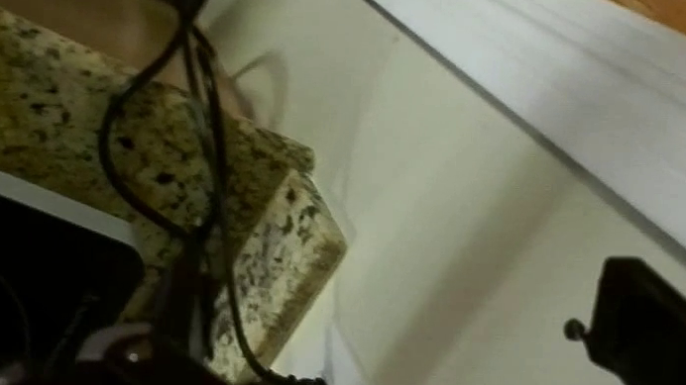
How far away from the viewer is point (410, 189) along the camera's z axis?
18.83 inches

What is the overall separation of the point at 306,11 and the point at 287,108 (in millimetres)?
107

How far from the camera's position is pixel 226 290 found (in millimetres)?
597

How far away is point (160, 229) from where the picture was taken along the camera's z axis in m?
0.569

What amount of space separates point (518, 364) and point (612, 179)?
96 mm

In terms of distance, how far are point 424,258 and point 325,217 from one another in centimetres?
10.6

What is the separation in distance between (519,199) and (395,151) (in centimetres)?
13.2

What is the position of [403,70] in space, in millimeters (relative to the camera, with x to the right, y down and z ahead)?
(43, -88, 537)

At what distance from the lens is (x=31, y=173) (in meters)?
0.513

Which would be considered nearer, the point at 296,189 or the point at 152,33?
the point at 296,189

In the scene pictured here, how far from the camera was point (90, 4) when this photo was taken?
88.4 cm

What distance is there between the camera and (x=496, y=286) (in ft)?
1.265

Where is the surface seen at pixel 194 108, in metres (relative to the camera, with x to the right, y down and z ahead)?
(-0.109, -0.062, 0.529)

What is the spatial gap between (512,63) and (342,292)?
0.185m

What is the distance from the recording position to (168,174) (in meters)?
0.549

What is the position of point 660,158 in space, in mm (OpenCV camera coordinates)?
(134, -14, 327)

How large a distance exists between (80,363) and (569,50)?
13.29 inches

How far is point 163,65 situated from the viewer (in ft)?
1.696

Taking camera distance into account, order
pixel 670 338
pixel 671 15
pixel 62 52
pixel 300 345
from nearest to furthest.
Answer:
pixel 670 338
pixel 62 52
pixel 300 345
pixel 671 15

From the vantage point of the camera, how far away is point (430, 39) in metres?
0.509

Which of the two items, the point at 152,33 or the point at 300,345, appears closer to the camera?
the point at 300,345

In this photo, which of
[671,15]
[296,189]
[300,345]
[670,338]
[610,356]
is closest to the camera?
[670,338]

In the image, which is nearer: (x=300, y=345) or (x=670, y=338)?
(x=670, y=338)
